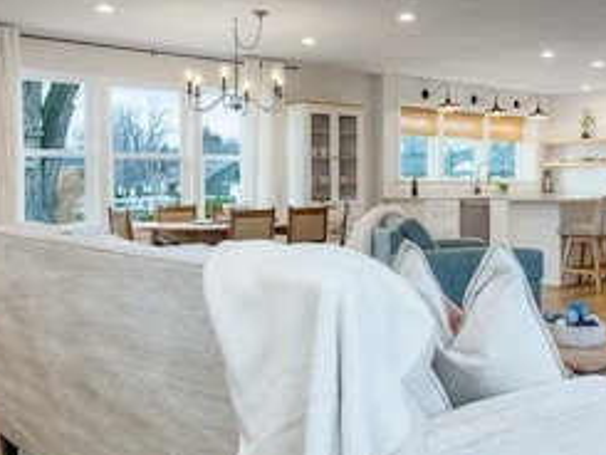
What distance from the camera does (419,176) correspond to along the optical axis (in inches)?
380

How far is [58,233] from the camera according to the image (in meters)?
2.43

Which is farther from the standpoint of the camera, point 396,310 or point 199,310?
point 199,310

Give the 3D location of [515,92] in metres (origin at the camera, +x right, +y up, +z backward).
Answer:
(3.08, 1.95, -10.62)

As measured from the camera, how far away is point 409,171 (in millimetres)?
9514

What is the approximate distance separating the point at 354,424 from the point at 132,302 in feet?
2.72

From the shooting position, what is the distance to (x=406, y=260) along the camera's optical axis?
1.80 m

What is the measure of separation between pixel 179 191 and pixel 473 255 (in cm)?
433

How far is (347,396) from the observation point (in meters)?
1.13

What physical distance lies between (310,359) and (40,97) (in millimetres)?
6272

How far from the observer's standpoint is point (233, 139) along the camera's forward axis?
7894 millimetres

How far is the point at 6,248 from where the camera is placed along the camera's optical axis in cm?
254

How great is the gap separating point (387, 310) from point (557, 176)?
10.7 metres

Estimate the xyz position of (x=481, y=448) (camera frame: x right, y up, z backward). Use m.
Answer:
(0.32, -0.39, -1.34)

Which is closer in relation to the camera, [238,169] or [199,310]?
[199,310]

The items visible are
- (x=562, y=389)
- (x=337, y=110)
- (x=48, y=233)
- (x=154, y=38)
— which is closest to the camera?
(x=562, y=389)

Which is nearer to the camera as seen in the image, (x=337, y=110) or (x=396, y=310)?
(x=396, y=310)

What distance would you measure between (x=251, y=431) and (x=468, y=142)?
9379 mm

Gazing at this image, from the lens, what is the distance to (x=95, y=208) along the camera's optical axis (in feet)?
23.2

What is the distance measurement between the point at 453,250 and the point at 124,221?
8.90ft

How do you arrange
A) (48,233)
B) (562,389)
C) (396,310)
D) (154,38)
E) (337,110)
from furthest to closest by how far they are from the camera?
(337,110) → (154,38) → (48,233) → (562,389) → (396,310)

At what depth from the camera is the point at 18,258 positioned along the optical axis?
2.46m

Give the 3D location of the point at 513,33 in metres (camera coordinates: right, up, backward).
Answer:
(1.84, 1.69, -6.39)
